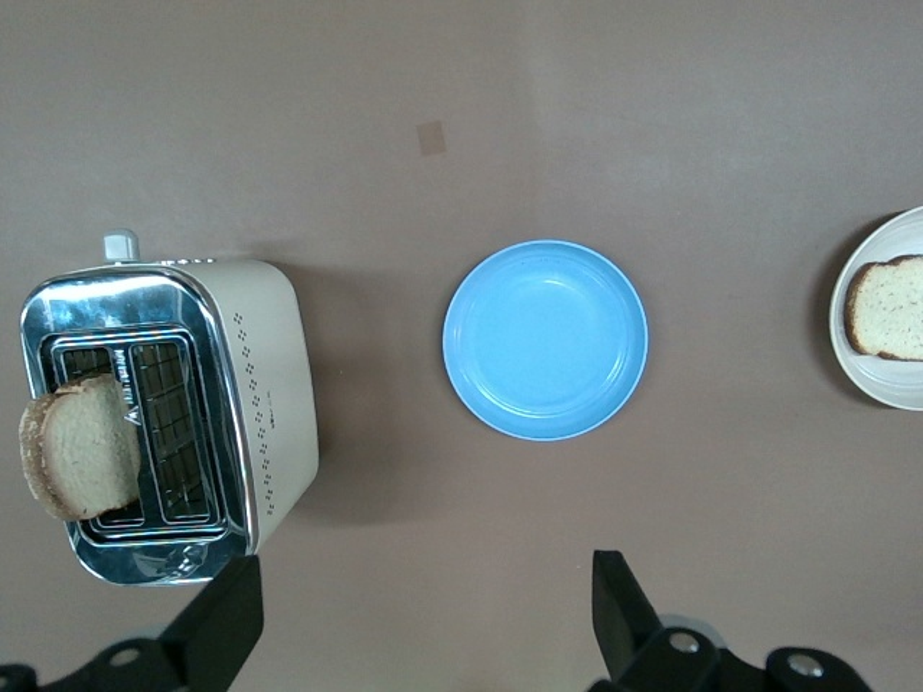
If you had to move the toaster by hand to line it up with the gripper, which sideways direction in the image would you move it? right
Could you check whether the gripper is right or left of the blue plate seen at (545,340) in this image? left
As seen in this image, should the gripper go down or up to get clear of the blue plate seen at (545,340)? down
